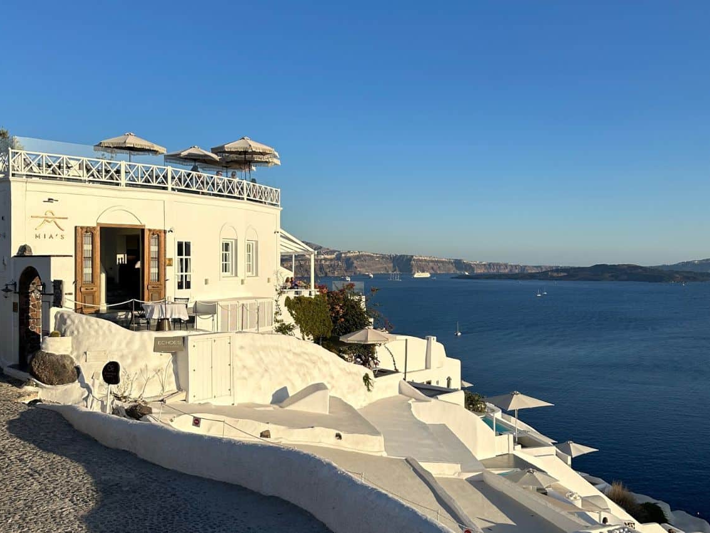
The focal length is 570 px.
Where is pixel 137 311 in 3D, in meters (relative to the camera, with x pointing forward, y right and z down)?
(16.10, -6.09, 1.26)

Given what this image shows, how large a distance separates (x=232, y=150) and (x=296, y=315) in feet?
22.5

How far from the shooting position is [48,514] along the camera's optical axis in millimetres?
6556

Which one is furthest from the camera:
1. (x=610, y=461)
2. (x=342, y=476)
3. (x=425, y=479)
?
(x=610, y=461)

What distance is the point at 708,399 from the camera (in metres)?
44.7

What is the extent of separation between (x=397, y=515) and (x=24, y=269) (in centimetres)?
1302

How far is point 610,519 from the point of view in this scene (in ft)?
56.7

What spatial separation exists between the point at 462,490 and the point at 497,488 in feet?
3.66

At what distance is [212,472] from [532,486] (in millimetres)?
12630

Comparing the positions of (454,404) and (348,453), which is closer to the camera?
(348,453)

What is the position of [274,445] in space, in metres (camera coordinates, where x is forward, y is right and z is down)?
(7.77, -1.10, 2.43)

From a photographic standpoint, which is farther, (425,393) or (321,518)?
(425,393)

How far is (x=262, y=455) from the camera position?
765 cm

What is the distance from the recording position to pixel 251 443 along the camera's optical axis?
791cm

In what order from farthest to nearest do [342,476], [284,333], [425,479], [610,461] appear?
[610,461]
[284,333]
[425,479]
[342,476]

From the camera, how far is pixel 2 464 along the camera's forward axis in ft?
26.8

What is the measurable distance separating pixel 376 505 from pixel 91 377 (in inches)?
372

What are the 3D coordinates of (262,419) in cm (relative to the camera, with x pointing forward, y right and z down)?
(1318, -212, 353)

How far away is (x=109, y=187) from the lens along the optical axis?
16.2m

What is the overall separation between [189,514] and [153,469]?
1.80 m

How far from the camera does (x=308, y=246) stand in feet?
86.2

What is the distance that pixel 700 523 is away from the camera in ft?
80.5

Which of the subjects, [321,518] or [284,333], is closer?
[321,518]
